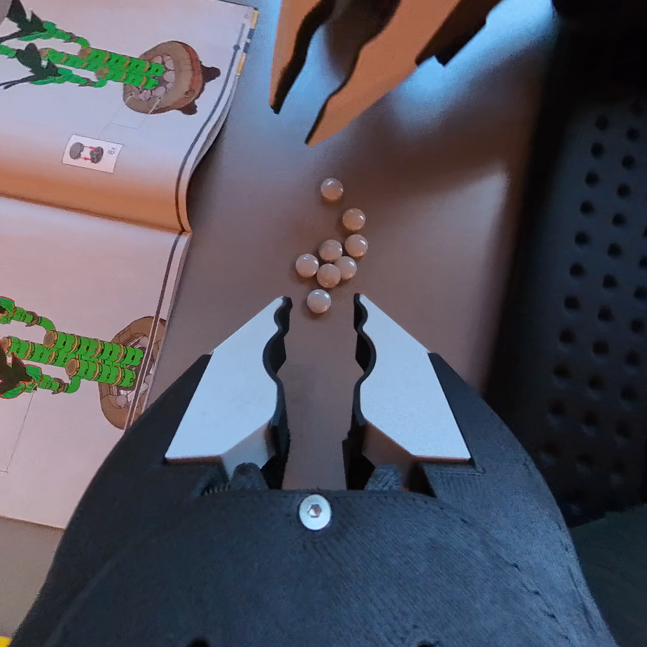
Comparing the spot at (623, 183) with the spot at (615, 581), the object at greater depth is the spot at (623, 183).
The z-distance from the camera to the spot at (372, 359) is 93 millimeters.
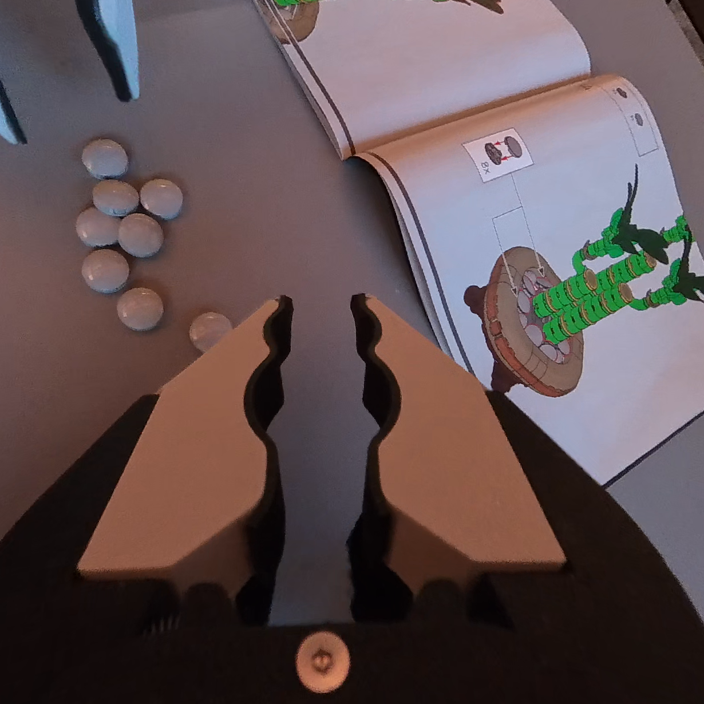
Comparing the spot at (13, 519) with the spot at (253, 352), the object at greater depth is the spot at (13, 519).
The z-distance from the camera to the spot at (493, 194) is 212 millimeters.
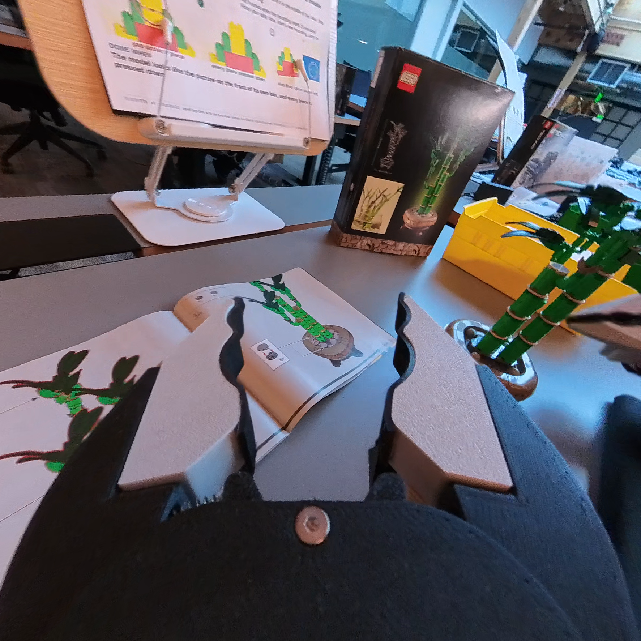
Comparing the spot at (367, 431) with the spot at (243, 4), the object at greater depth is the spot at (243, 4).
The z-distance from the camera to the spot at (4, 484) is 169 millimeters.
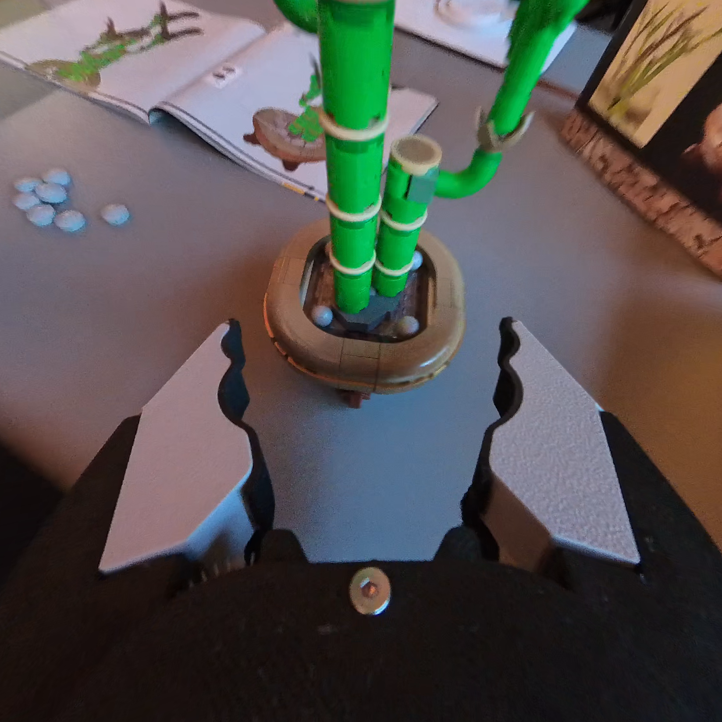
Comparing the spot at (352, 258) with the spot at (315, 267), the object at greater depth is the spot at (315, 267).
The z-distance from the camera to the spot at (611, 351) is 219 millimeters.
